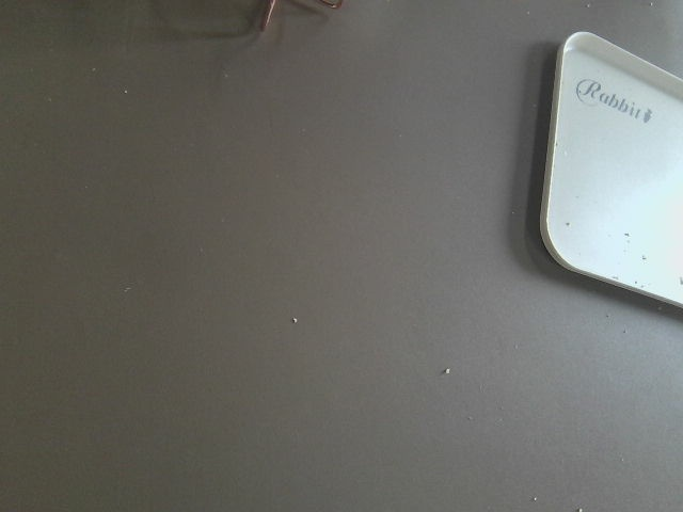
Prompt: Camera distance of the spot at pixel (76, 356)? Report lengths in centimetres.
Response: About 26.9 cm from the camera.

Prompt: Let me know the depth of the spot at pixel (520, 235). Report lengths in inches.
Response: I'd say 15.1 in.

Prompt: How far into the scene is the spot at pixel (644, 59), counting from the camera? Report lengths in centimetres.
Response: Its depth is about 47.6 cm.

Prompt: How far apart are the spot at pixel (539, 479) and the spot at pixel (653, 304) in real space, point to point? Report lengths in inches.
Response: It's about 7.2 in.

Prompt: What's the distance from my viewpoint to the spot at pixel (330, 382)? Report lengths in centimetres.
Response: The depth is 31.3 cm.

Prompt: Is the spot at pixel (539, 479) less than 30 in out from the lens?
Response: Yes.

